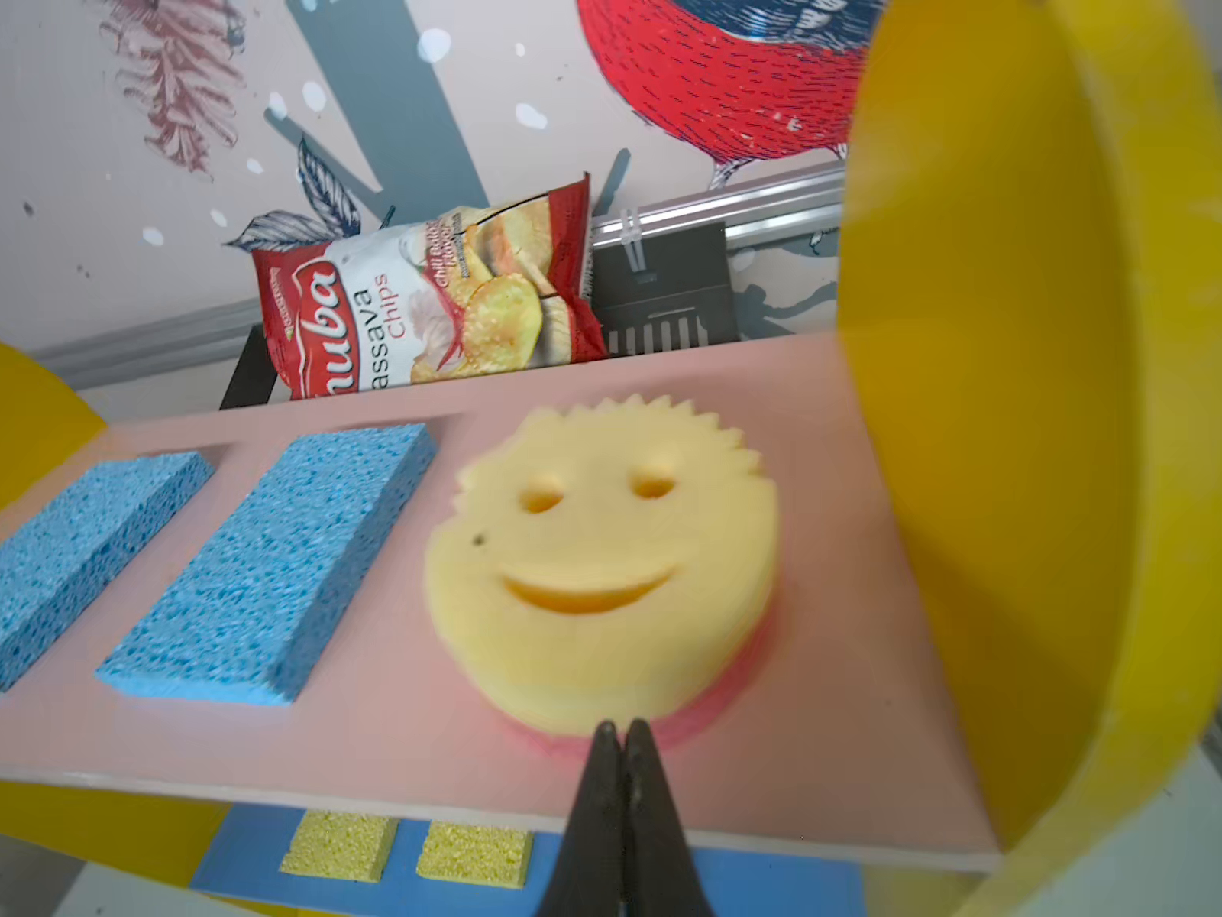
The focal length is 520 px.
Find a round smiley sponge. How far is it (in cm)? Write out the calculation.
Pixel: (599, 556)
Opposite edges: (425, 594), (777, 538)
Size in the image = sqrt((777 - 425)^2 + (594 - 538)^2) = 356 px
True size ≈ 9.5 cm
Depth = focal length * true size / size in the image = 520 * 9.5 / 356 = 13.9 cm
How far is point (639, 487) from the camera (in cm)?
15.9
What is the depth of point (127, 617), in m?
0.22
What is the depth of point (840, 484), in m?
0.18
